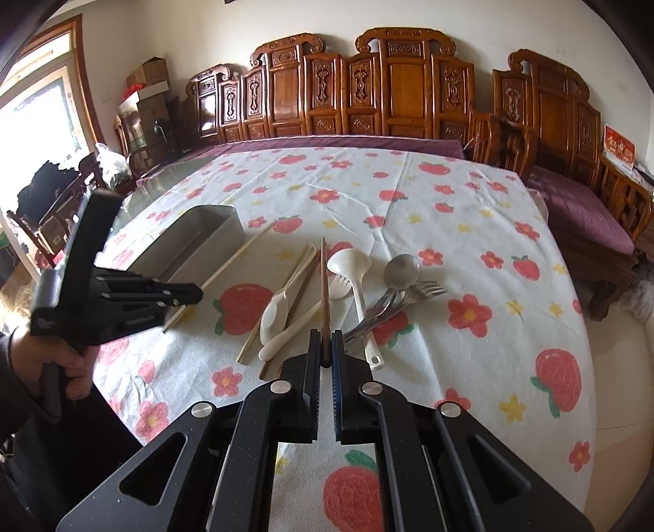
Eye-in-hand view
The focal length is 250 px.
Query: Need the camera-distance difference: the spot at (364, 216) minus the spot at (382, 328). Tell me briefly.
Result: by 14.9 centimetres
Query: How far away from the viewer does the spot at (527, 257) sit? Answer in a sentence.
Result: I'd say 29.1 centimetres.
Query: From where this photo was taken, how far away is the spot at (489, 223)? Tell me briefly.
Result: Approximately 35.5 centimetres.
Query: In this picture, how far from the camera is the spot at (208, 262)? Answer in a sentence.
Result: The camera is 32.3 centimetres from the spot at (208, 262).
Query: Tell me the distance from the viewpoint to the spot at (358, 118). Tell me briefly.
Result: Approximately 114.4 centimetres.
Query: What's the range from the camera to the spot at (512, 427)? Answer in a sentence.
Result: I'd estimate 14.9 centimetres.
